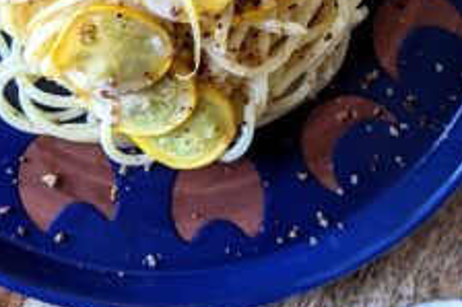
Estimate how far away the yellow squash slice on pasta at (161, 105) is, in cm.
56.6
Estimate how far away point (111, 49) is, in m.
0.551
